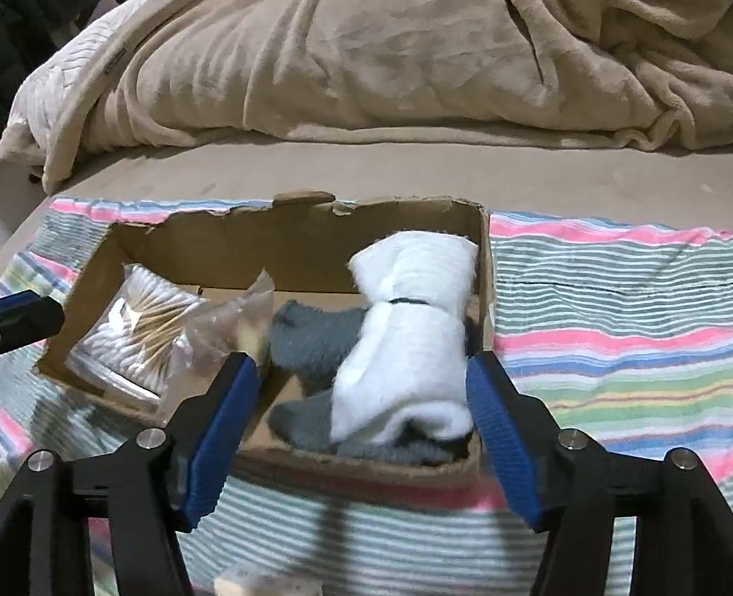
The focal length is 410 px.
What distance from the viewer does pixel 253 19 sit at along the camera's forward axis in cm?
37.7

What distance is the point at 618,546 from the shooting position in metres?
0.123

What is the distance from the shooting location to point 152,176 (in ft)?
1.590

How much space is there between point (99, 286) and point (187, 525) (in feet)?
0.791

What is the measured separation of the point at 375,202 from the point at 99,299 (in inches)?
8.13

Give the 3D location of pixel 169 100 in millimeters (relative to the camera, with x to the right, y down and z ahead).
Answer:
(-260, -252, 443)

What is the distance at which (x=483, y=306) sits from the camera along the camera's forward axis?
0.499 feet

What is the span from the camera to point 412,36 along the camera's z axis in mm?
318

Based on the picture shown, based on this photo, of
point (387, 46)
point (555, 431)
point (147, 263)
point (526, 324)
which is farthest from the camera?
point (387, 46)

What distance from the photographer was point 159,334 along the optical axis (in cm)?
22.9

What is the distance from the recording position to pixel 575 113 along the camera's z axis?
31.0 cm

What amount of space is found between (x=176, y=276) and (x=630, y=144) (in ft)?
1.382

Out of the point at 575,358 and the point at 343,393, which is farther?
the point at 575,358

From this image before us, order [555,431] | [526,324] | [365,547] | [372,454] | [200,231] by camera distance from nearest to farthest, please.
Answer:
1. [555,431]
2. [372,454]
3. [365,547]
4. [526,324]
5. [200,231]

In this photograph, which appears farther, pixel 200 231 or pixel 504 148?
pixel 504 148

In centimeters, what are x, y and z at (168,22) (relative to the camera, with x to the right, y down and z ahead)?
(-30.1, -40.4, 45.6)

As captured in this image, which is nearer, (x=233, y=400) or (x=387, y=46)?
(x=233, y=400)

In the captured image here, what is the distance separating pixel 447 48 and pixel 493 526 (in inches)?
14.22

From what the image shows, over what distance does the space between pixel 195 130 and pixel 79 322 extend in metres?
0.365

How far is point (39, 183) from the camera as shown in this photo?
1349 mm

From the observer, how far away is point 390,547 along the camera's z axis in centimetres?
15.8

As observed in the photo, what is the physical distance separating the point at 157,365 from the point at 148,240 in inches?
3.61

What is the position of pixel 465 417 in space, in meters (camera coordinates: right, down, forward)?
(0.031, 0.038, 0.123)
